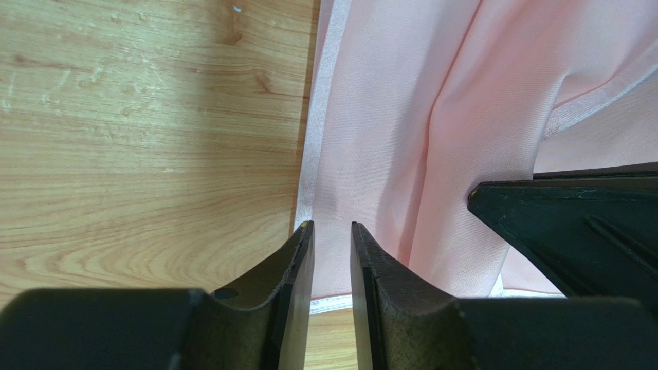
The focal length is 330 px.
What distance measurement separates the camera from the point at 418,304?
0.067m

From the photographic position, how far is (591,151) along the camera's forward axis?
20.5 centimetres

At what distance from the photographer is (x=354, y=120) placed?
14.8 cm

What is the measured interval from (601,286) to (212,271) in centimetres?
15.9

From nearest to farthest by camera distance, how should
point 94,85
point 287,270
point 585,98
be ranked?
point 287,270 → point 94,85 → point 585,98

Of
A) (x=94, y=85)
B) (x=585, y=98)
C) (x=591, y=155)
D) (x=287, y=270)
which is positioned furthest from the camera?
(x=591, y=155)

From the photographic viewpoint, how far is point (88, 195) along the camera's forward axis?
0.130 metres

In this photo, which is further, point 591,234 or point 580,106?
point 580,106

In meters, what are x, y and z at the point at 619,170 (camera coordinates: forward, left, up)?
(0.109, -0.095, 0.006)

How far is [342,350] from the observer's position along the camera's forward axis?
0.733 ft

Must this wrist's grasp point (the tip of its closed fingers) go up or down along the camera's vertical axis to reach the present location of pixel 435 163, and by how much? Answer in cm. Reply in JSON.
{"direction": "up", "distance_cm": 3.0}

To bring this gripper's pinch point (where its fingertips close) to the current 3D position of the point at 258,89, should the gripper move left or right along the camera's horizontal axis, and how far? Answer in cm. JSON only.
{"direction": "left", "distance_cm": 2.9}

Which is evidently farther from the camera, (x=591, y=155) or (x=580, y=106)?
(x=591, y=155)

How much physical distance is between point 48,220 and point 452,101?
17.7 centimetres

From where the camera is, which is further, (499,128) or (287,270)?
(499,128)

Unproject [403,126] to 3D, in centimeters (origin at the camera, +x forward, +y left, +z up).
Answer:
(15.8, -3.3, 2.9)

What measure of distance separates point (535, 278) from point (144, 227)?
0.850 ft

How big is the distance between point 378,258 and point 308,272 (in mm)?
22

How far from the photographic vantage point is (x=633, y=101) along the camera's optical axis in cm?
19.6

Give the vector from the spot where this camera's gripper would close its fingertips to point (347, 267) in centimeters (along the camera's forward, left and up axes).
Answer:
(4.0, -0.9, -2.6)

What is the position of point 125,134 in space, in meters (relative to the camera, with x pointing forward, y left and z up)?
(0.124, 0.078, 0.020)

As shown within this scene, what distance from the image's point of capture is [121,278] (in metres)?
0.151

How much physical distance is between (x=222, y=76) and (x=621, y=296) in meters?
0.157

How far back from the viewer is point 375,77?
0.467 ft

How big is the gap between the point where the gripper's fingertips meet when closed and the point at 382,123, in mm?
54

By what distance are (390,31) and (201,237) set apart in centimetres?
12.2

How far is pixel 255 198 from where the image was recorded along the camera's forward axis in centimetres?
15.3
